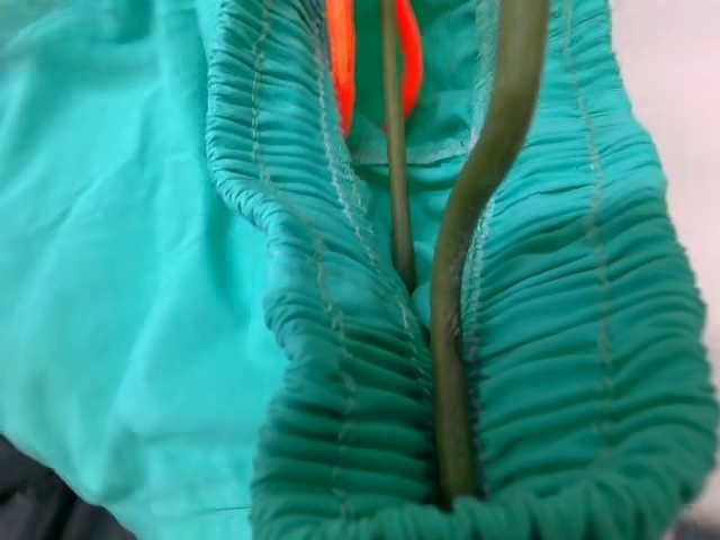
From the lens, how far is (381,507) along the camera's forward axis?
0.072 meters

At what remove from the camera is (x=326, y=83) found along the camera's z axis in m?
0.106

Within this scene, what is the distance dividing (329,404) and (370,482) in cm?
1.4

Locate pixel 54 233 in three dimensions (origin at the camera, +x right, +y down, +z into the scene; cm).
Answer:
(-10.2, -1.3, 14.9)

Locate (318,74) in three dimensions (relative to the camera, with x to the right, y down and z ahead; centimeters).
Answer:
(-0.8, -4.7, 10.6)

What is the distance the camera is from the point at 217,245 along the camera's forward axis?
13.1 centimetres

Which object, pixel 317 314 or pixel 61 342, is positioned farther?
pixel 61 342

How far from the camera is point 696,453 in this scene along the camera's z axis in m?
0.062

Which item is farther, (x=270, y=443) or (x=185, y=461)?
(x=185, y=461)

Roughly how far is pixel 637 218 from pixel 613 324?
2.1 cm

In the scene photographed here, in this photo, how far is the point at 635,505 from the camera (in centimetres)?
5.8

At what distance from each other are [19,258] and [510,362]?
0.158 m

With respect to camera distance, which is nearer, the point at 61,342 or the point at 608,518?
the point at 608,518

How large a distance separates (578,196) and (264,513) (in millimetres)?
80

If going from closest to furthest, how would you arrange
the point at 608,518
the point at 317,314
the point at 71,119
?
the point at 608,518 → the point at 317,314 → the point at 71,119

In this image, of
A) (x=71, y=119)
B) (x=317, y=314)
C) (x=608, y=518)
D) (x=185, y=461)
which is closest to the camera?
(x=608, y=518)

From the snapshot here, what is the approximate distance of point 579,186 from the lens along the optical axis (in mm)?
88

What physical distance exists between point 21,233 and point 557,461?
173mm

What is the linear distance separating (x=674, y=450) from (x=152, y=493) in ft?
0.406

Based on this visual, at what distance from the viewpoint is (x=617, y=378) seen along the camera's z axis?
74 millimetres

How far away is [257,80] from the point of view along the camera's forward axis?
10.4cm

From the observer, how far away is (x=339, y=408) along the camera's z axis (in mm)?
75

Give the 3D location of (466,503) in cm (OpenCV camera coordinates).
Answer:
(1.6, 3.2, 6.1)
